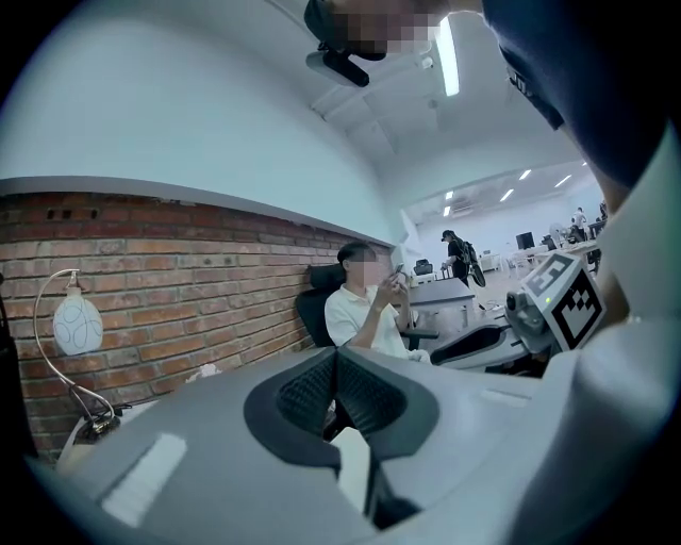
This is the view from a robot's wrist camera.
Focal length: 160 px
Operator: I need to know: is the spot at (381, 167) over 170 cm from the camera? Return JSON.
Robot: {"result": true}
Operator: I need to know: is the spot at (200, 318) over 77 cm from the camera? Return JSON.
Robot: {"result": false}
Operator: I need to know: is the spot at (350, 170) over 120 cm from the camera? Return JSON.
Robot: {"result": true}
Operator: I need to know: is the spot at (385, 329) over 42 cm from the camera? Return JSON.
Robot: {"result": true}
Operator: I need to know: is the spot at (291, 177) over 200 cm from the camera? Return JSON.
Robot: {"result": false}
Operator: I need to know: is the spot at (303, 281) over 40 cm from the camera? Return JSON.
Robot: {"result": true}
